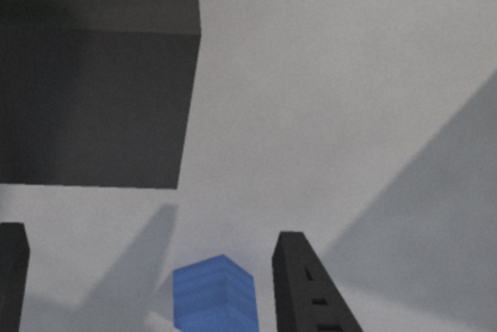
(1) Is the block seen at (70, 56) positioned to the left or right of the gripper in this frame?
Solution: left
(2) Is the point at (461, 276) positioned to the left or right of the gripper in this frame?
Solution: right
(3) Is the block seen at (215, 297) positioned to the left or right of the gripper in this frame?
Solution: right
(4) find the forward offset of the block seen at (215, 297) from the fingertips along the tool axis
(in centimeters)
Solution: 3.1 cm
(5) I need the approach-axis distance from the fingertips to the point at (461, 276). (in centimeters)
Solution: 4.8 cm
